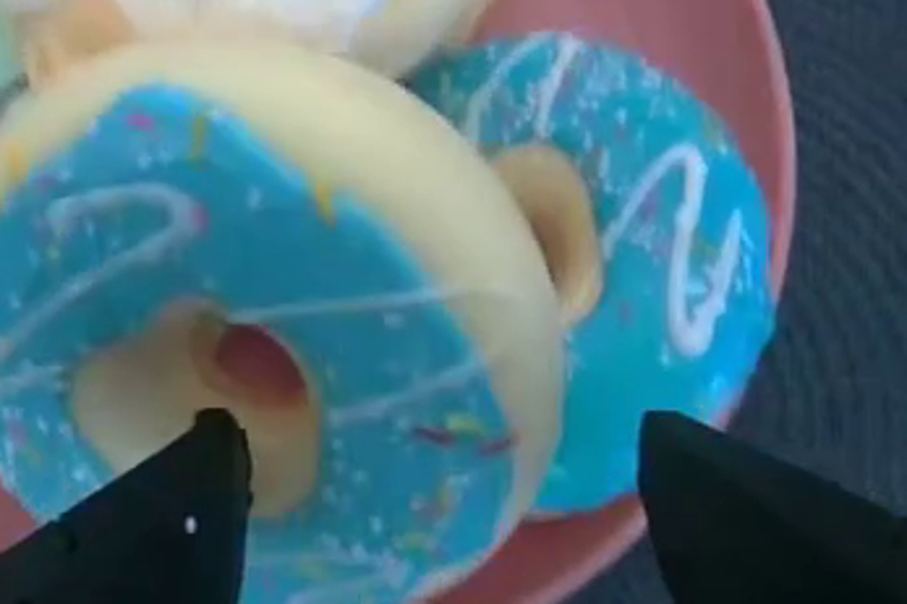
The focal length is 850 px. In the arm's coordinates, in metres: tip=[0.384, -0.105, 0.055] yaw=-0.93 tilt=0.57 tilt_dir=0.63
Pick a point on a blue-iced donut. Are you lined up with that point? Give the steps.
Blue-iced donut: pixel (247, 346)
Where the gripper would land: (449, 440)
Error right in the image ≈ -0.024 m
Error up in the image ≈ 0.010 m
Image right, in the arm's axes = (cos(yaw), sin(yaw)) = (cos(-0.93), sin(-0.93)) = (0.598, -0.802)
Image up, in the arm's axes = (-sin(yaw), cos(yaw)) = (0.802, 0.598)
Move = error right × image right + error up × image up = -0.024 × (0.598, -0.802) + 0.010 × (0.802, 0.598) = (-0.006, 0.025) m
Goal = tip + move = (0.384, -0.105) + (-0.006, 0.025) = (0.378, -0.080) m
Distance to move = √((-0.006)² + 0.025²) = 0.026 m
Lined up (within 0.02 m)? 0.026 ≥ 0.02, so no
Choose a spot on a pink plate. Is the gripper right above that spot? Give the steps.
Pink plate: pixel (707, 3)
Where the gripper would land: (449, 440)
Error right in the image ≈ 0.056 m
Error up in the image ≈ 0.085 m
Image right, in the arm's axes = (cos(yaw), sin(yaw)) = (cos(-0.93), sin(-0.93)) = (0.598, -0.802)
Image up, in the arm's axes = (-sin(yaw), cos(yaw)) = (0.802, 0.598)
Move = error right × image right + error up × image up = 0.056 × (0.598, -0.802) + 0.085 × (0.802, 0.598) = (0.102, 0.006) m
Goal = tip + move = (0.384, -0.105) + (0.102, 0.006) = (0.486, -0.099) m
Distance to move = √(0.102² + 0.006²) = 0.102 m
Lined up (within 0.02 m)? 0.102 ≥ 0.02, so no
